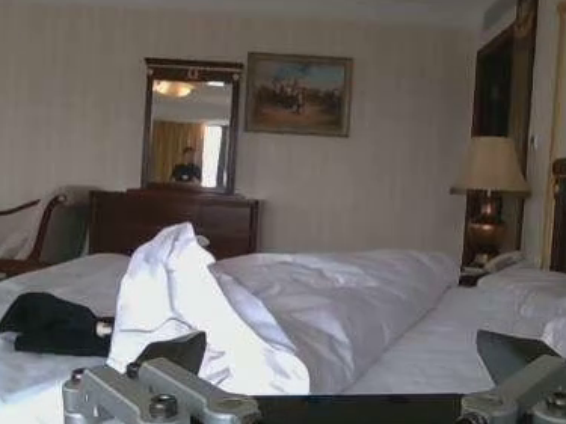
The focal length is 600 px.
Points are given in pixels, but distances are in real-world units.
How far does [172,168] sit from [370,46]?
1.737 meters

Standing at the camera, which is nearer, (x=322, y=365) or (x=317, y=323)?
(x=322, y=365)

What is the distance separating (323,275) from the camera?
159.0 centimetres

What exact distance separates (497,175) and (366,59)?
5.720 feet

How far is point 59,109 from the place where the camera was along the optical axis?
14.835ft

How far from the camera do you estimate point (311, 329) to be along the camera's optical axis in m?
1.208

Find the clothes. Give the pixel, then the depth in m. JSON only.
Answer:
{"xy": [52, 323], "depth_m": 1.268}

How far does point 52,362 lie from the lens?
3.711 ft

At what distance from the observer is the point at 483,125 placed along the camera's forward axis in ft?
13.969

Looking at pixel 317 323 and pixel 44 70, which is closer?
pixel 317 323

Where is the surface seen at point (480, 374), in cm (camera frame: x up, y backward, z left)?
(-37.2, -134.1, -45.1)

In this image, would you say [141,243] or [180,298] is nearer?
[180,298]

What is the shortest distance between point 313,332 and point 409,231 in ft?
11.127

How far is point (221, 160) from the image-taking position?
4.471 meters

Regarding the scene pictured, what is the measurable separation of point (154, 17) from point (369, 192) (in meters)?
2.069

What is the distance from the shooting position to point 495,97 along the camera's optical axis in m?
4.231

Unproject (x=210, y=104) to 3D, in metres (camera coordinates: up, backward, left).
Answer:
(0.796, -4.449, 0.535)

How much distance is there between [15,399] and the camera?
0.933 metres
